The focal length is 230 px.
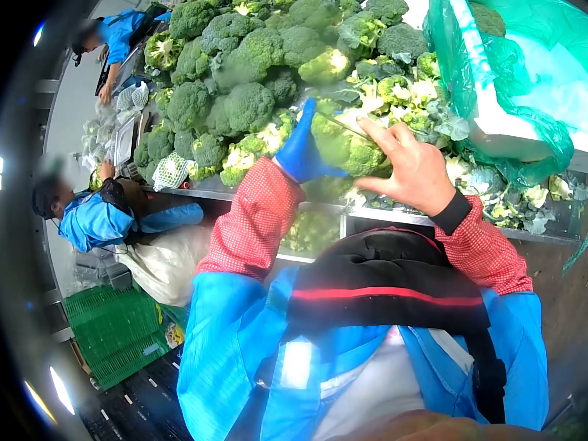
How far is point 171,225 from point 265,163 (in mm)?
980

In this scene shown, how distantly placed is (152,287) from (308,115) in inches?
46.90

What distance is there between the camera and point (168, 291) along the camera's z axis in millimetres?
1015

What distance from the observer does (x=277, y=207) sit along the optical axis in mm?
328

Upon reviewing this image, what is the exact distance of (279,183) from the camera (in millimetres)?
320

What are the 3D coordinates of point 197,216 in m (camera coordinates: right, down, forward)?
(-0.535, -0.019, 1.162)

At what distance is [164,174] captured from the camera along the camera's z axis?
28.36 inches

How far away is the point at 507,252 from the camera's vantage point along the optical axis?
194mm

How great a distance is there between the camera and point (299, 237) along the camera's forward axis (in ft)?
4.345

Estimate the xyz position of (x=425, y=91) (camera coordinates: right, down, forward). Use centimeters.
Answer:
(23.6, -24.6, 32.0)

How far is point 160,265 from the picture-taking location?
40.87 inches

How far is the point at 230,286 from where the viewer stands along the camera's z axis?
0.274 meters

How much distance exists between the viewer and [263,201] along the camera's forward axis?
32.6 cm

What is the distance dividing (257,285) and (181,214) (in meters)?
0.949

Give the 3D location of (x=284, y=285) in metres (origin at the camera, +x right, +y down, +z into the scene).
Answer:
(-0.013, 0.079, 0.271)
